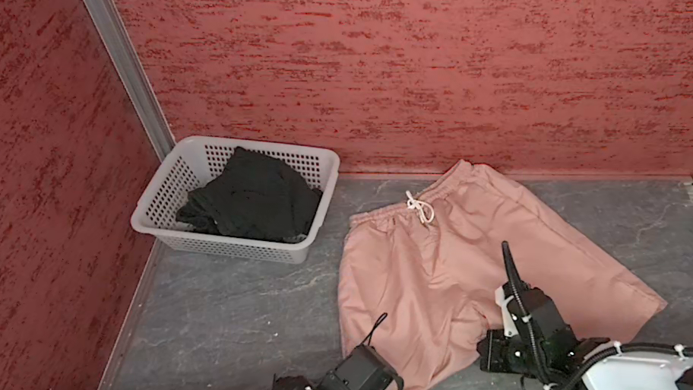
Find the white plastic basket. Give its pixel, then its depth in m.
(187, 163), 1.160 m
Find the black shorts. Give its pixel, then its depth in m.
(238, 200), 1.080 m
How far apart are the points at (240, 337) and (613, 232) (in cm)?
76.8
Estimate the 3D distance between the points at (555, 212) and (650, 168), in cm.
29.2
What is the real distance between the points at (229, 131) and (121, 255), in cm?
33.3
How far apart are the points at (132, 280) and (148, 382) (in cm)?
25.7
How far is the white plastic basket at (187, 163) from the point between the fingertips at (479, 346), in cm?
71.4
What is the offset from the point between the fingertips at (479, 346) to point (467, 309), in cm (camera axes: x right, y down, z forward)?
-1.7, -6.0, 3.1
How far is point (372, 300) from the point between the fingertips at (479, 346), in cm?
21.0
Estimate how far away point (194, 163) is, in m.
1.171
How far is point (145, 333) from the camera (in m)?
1.000
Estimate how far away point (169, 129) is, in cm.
117.2
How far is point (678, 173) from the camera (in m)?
1.252
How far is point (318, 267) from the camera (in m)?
1.080
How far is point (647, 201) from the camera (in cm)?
120.7
